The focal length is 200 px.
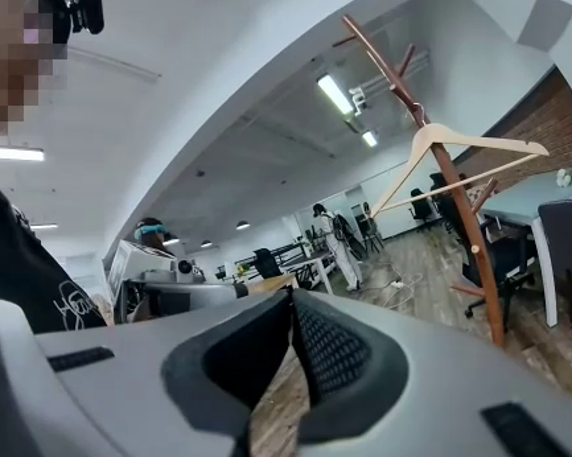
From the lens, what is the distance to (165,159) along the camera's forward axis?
1.670m

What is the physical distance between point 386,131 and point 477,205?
17.058 ft

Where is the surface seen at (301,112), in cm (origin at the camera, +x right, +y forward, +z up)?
(27.5, 316.3, 205.2)

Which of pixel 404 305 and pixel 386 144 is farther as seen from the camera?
pixel 386 144

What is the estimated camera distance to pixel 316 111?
323.7cm

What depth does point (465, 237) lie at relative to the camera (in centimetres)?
110.6

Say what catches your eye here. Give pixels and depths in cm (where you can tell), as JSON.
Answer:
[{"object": "rack", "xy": [466, 221], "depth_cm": 36.3}, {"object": "hanger", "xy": [433, 131]}]

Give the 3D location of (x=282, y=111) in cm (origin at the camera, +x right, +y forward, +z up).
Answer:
(-8.1, 296.2, 194.1)

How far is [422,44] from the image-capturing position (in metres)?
1.603

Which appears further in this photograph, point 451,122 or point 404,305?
point 451,122

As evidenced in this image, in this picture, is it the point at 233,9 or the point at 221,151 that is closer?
the point at 233,9

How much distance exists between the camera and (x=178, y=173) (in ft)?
6.130

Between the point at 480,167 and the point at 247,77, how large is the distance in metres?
3.517

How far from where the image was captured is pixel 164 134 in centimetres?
167.6

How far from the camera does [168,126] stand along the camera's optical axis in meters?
1.626

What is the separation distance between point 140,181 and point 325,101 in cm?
313.1

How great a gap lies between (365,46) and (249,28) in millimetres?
1143

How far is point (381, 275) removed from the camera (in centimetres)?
317.2
